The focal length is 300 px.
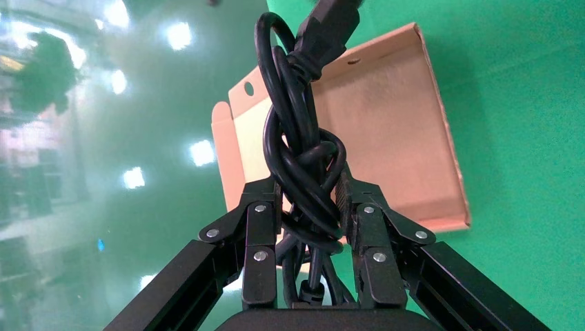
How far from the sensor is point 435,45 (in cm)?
33.0

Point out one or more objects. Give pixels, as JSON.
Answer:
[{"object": "chunky plug", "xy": [330, 23]}]
